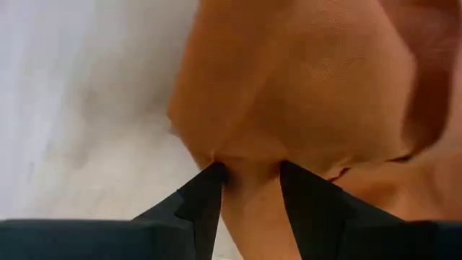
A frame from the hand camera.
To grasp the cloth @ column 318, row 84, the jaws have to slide right.
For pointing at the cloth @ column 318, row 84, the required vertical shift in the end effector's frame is up.
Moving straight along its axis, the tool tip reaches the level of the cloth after 0.7 centimetres.
